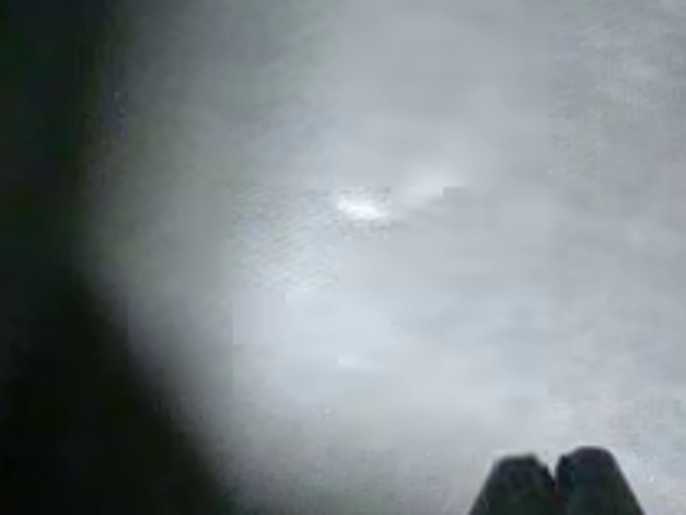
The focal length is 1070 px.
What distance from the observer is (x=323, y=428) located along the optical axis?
0.158 metres

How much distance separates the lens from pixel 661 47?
4.58 inches

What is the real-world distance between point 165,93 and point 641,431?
0.250ft

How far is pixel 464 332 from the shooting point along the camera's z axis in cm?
14.2

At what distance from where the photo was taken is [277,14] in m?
0.132

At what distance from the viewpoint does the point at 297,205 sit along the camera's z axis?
14.3 cm

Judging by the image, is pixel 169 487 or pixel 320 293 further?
pixel 169 487

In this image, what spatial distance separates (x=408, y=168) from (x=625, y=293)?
0.031 meters

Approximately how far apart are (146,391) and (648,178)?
0.269ft

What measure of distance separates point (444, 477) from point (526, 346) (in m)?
0.025

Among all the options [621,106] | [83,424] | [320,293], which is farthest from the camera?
[83,424]

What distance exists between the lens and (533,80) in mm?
124

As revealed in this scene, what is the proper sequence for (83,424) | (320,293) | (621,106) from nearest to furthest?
1. (621,106)
2. (320,293)
3. (83,424)

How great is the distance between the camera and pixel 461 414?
0.487 feet

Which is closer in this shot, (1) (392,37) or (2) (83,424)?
(1) (392,37)

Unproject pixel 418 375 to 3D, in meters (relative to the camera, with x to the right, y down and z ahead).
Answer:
(0.011, 0.016, 0.148)

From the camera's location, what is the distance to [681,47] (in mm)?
115

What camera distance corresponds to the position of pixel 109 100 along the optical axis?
146 millimetres

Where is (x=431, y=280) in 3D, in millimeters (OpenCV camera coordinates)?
(12, 3, 141)

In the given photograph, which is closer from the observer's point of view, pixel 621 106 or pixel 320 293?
pixel 621 106

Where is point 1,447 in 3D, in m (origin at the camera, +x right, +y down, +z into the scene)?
(-0.048, 0.027, 0.171)

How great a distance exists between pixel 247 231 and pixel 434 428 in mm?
37

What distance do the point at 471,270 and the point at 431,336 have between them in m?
0.012
